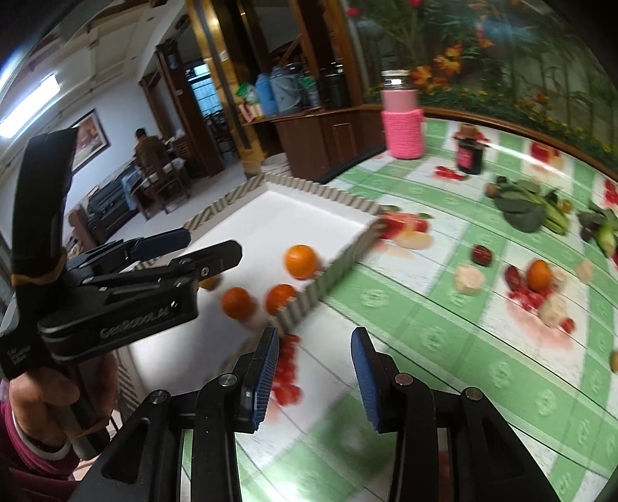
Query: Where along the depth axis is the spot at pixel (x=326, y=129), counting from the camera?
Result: 124.4 cm
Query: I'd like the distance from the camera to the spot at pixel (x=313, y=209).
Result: 32.4 cm
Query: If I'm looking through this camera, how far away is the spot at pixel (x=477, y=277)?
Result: 18.0 cm
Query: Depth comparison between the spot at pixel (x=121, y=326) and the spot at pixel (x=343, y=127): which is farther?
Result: the spot at pixel (x=343, y=127)
